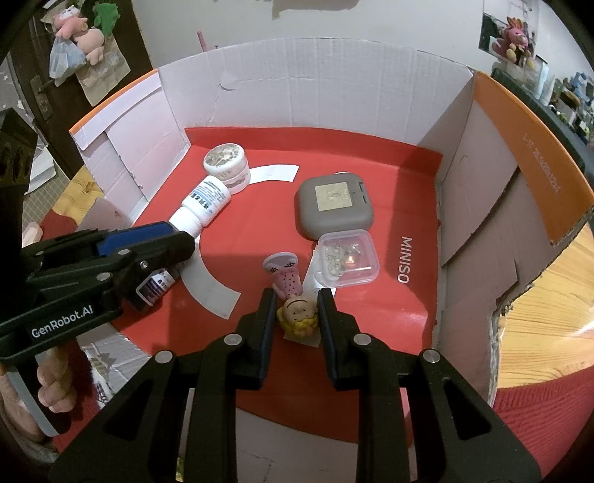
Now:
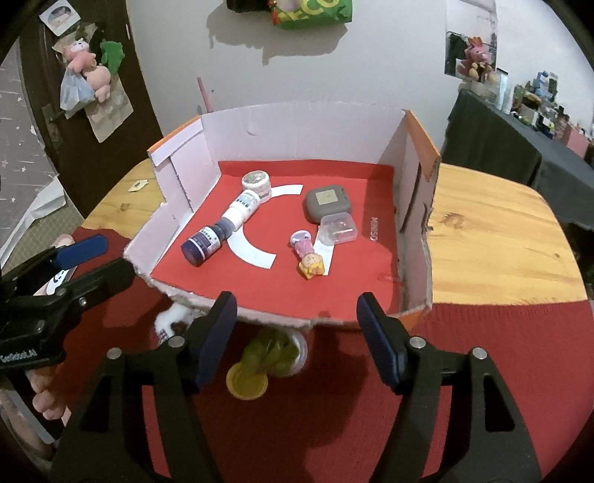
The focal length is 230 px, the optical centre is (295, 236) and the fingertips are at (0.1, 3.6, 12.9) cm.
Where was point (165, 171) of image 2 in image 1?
[98, 154]
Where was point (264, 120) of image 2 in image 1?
[245, 68]
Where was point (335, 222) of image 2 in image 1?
[342, 245]
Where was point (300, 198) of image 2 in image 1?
[292, 189]
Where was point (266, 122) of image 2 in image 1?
[247, 70]
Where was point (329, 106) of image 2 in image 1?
[346, 46]
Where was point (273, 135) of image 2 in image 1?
[256, 90]
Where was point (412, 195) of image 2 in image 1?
[481, 223]
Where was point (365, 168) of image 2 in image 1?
[397, 149]
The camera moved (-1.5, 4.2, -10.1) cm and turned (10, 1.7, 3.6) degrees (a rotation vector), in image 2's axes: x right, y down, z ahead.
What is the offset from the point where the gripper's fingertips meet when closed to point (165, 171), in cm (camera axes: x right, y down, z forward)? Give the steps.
Same point in image 1: (98, 154)
Lens distortion: too large to triangulate
Depth ≈ 23.6 cm
Right of the camera ≈ -15.8 cm
Down from the camera ≈ -7.9 cm
From the fingertips = (right, down, depth) − fingertips = (-15.8, -7.9, 23.6) − (0.1, 3.6, 12.9) = (-15.9, -11.5, 10.7) cm
Between the fingers? no
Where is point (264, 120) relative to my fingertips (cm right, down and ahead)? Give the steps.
Same point in image 1: (245, 68)
Lens distortion: too large to triangulate
Depth ≈ 26.9 cm
Right of the camera ≈ -4.0 cm
Down from the camera ≈ -15.1 cm
From the fingertips = (right, down, depth) − fingertips = (-4.0, -15.1, 26.9) − (0.1, 3.6, 12.9) = (-4.1, -18.7, 14.0) cm
Between the fingers? no
